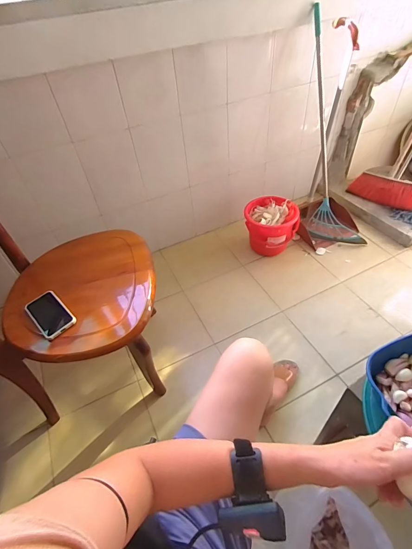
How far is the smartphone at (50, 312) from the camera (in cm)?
74.0
